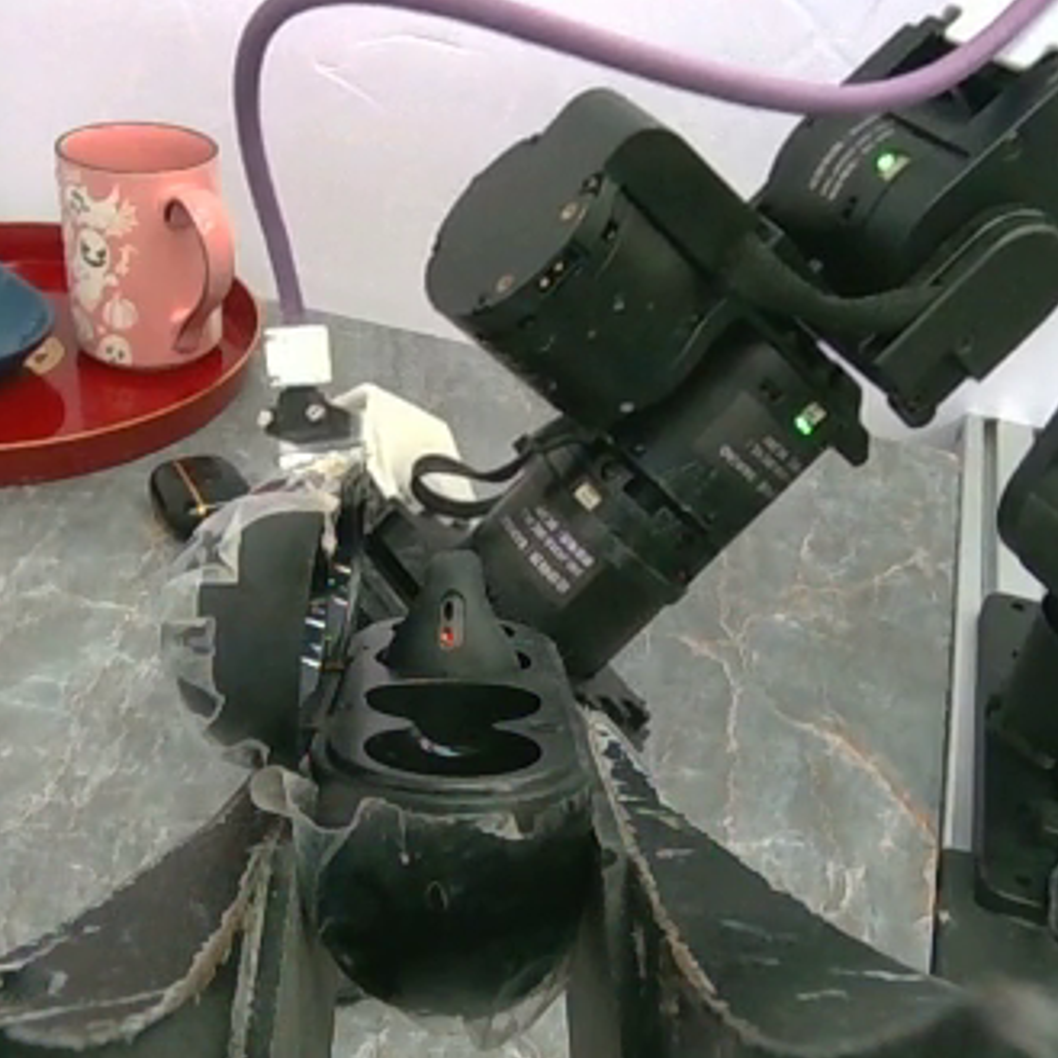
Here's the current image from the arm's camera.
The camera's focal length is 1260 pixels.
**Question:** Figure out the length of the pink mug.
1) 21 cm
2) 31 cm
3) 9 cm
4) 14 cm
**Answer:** 4

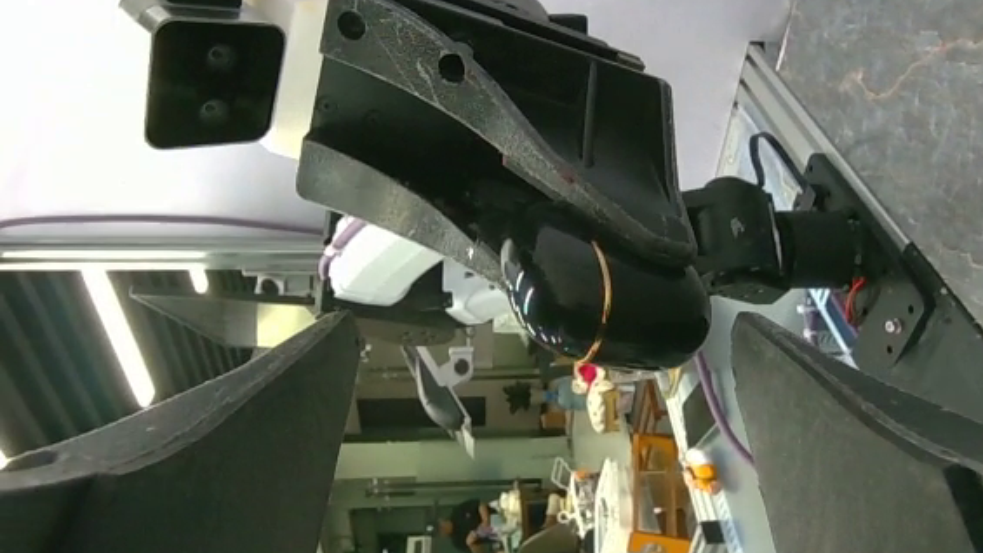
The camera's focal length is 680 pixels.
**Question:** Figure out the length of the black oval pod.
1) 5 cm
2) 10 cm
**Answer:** 1

